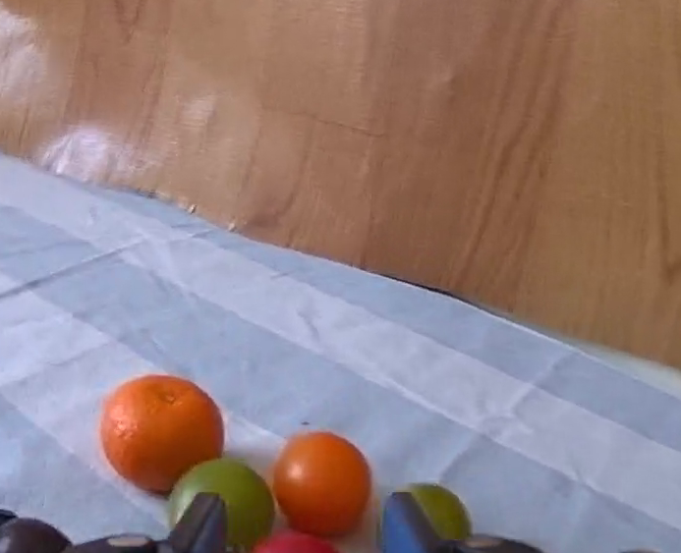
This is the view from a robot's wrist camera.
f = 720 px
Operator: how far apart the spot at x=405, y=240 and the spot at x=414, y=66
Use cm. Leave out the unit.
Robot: 9.8
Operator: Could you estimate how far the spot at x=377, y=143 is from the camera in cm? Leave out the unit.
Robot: 41.1
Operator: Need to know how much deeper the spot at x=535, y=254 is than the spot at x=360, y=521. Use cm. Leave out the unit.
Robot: 16.7
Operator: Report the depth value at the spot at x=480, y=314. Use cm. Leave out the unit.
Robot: 39.3
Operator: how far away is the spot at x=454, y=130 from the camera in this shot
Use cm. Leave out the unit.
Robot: 38.7
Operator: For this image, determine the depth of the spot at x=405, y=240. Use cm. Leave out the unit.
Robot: 41.7
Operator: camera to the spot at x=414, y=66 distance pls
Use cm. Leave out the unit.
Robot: 38.7
